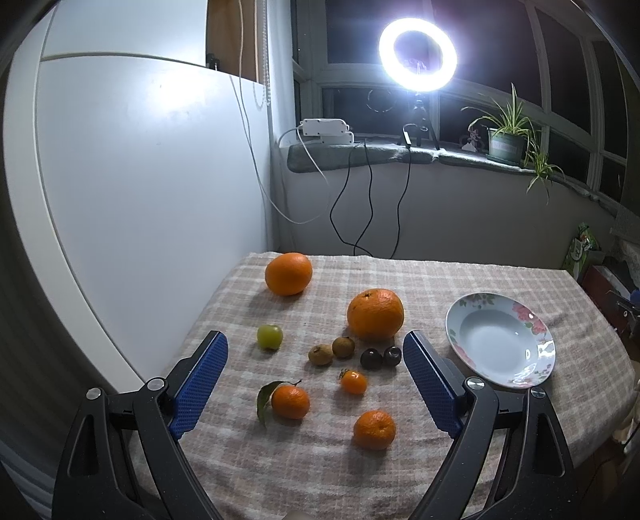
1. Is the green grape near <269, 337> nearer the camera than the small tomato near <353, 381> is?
No.
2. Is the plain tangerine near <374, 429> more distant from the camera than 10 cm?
Yes.
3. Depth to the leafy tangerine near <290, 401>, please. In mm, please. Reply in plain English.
Measured from the camera, the leafy tangerine near <290, 401> is 208 mm away.
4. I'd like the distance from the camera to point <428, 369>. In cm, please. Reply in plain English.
In camera coordinates, point <428, 369> has a depth of 8 cm.
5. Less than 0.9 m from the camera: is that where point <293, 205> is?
Yes.
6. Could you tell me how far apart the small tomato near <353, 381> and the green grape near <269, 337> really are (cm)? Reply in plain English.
In the real scene, the small tomato near <353, 381> and the green grape near <269, 337> are separated by 12 cm, point to point.
